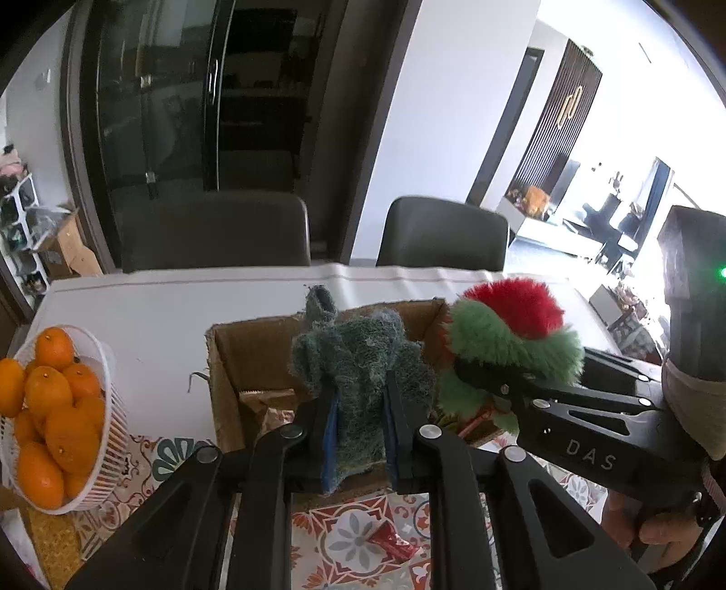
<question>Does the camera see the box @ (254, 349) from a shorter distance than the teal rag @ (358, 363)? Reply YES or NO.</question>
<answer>NO</answer>
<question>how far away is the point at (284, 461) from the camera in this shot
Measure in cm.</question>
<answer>6.6 cm</answer>
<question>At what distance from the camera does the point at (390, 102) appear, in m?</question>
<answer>0.951 m</answer>
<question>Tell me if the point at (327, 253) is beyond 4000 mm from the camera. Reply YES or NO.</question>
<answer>NO</answer>
